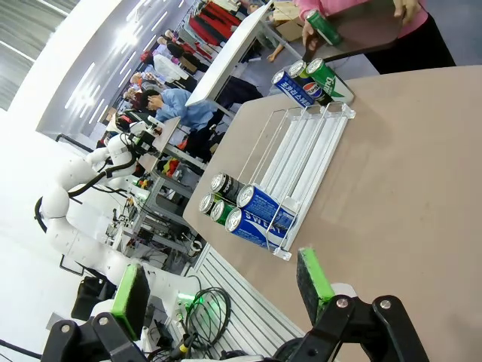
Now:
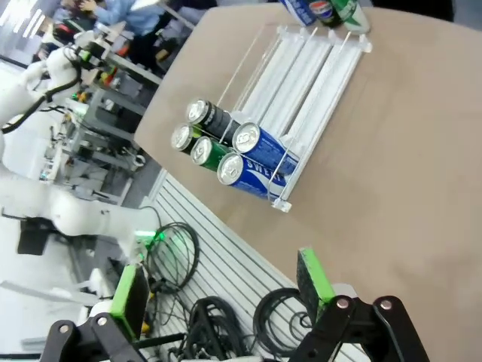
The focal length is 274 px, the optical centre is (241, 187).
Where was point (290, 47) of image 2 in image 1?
[296, 127]
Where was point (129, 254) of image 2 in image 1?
[171, 314]
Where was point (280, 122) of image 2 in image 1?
[286, 188]
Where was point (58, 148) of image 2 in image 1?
[119, 228]
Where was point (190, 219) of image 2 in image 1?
[225, 284]
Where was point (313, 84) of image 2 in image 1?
[311, 153]
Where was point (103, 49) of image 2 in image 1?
[153, 137]
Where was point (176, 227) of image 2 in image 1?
[213, 292]
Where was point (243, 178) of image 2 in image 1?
[242, 226]
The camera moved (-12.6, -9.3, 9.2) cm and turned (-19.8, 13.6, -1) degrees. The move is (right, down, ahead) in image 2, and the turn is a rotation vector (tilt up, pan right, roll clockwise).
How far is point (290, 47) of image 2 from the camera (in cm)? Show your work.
Same point in image 1: (296, 127)
Lens distortion: too large to triangulate
Depth by eye ≈ 59.0 cm
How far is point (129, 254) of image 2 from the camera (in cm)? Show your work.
Same point in image 1: (171, 314)
Lens distortion: too large to triangulate
Depth by eye ≈ 92.8 cm
